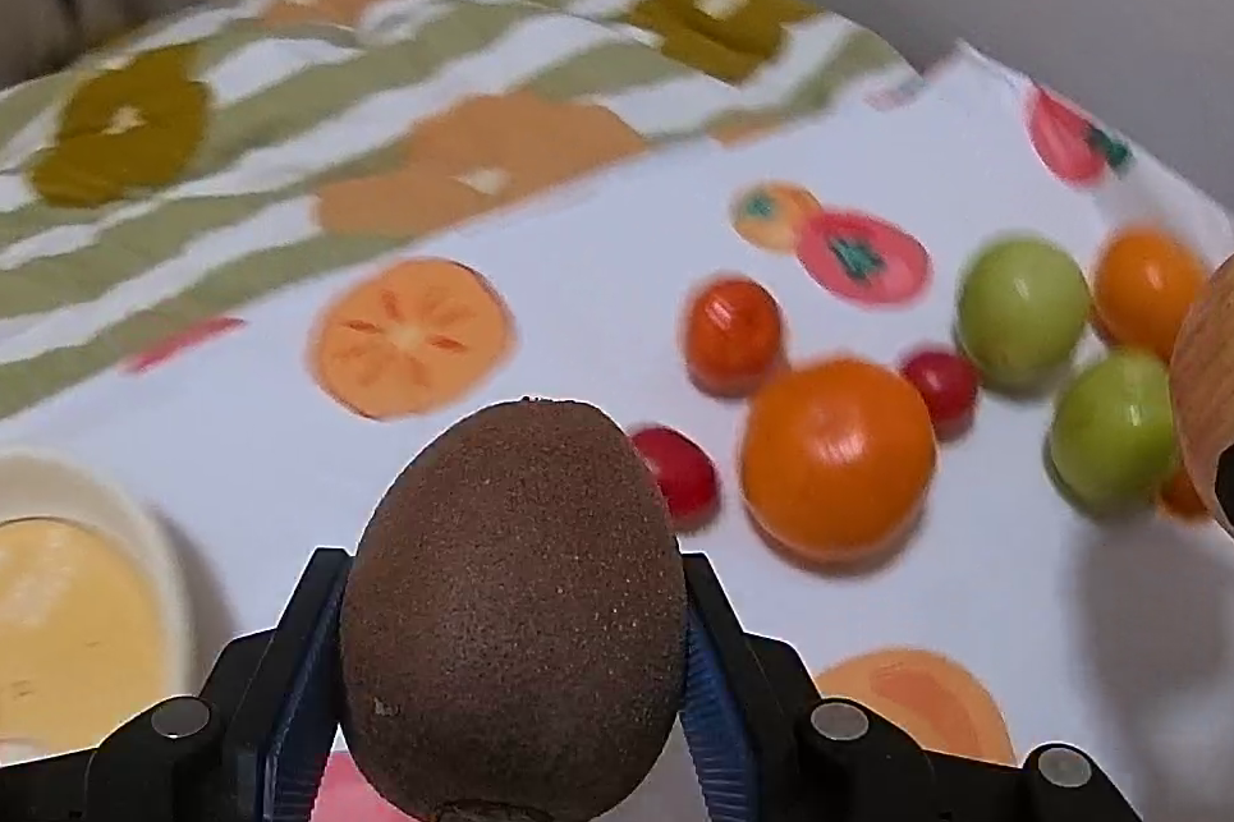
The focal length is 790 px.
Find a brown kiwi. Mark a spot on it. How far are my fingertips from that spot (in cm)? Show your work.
Where the fingertips would meet: pixel (509, 576), depth: about 13.1 cm
Brown kiwi: pixel (515, 600), depth: about 8.8 cm
Forward = object depth - fingertip depth = 8.8 - 13.1 = -4.3 cm
Right of the fingertips: about 0.1 cm
Down from the fingertips: about -0.9 cm
Straight-line distance = sqrt(forward^2 + right^2 + down^2) = sqrt((-4.3)^2 + 0.1^2 + (-0.9)^2) = 4.4 cm
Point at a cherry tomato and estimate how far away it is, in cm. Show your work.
Position in the image: (679, 467)
Opposite edges: (659, 426), (706, 519)
Span in the image = sqrt((706 - 659)^2 + (519 - 426)^2) = 104 px
True span: about 3.3 cm
Distance from the camera = focal length * true span / span in the image = 790 * 3.3 / 104 = 25.1 cm
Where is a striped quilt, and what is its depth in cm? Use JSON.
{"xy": [472, 56], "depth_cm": 75.3}
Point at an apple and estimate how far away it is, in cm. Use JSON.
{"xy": [1019, 322], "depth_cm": 23.1}
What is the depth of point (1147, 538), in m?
0.206
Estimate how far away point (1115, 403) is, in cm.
19.7
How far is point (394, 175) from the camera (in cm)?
68.5
